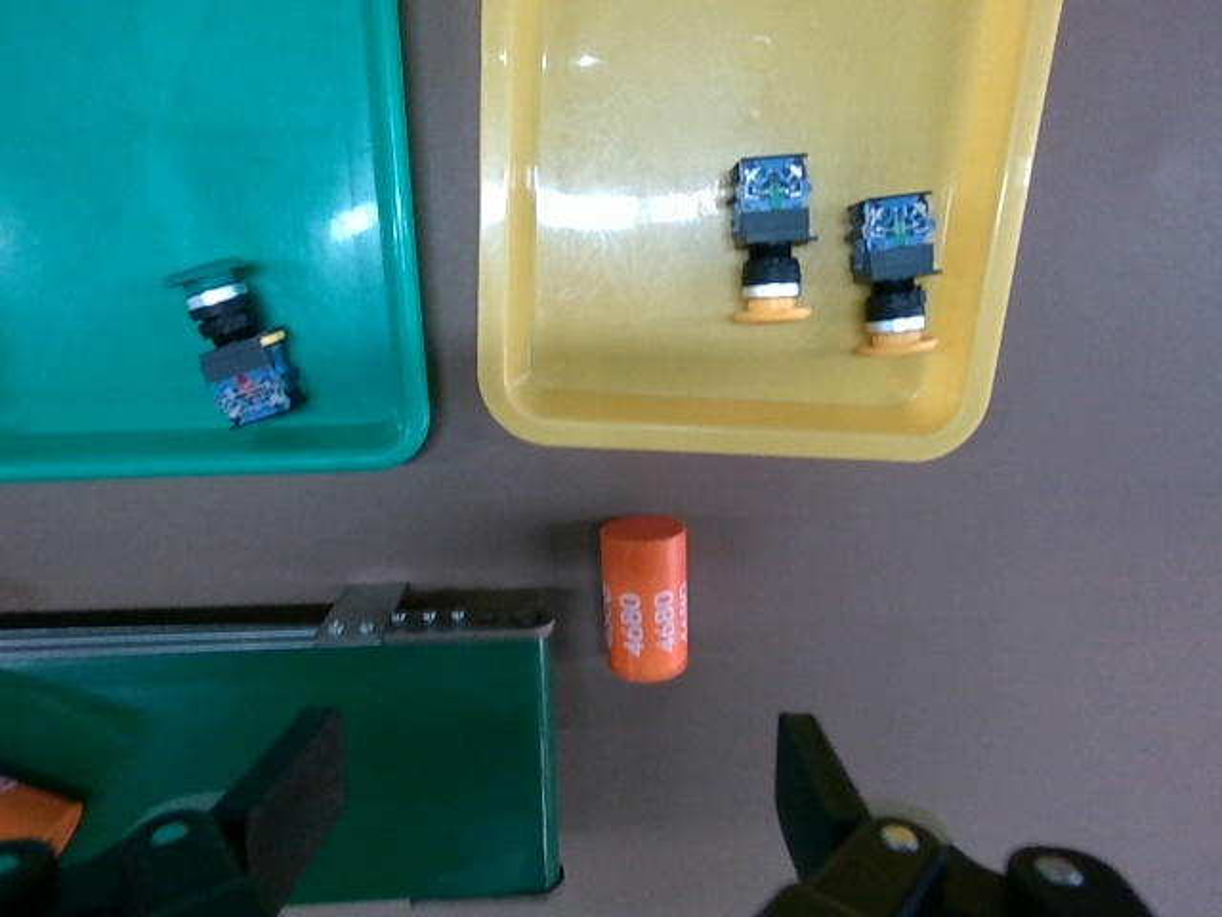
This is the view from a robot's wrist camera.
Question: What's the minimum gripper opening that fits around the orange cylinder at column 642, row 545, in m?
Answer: 0.044

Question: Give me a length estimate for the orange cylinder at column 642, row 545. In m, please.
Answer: 0.089

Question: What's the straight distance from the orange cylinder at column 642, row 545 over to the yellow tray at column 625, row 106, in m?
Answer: 0.220

